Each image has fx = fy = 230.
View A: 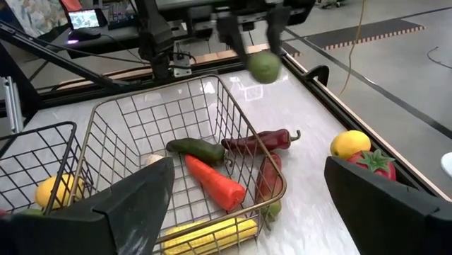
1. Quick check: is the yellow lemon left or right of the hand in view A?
Left
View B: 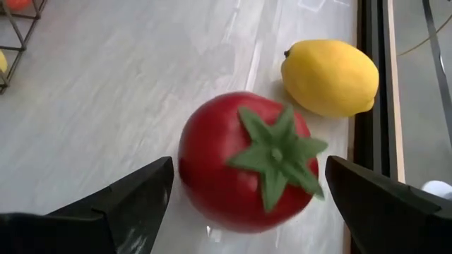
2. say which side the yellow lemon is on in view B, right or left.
Right
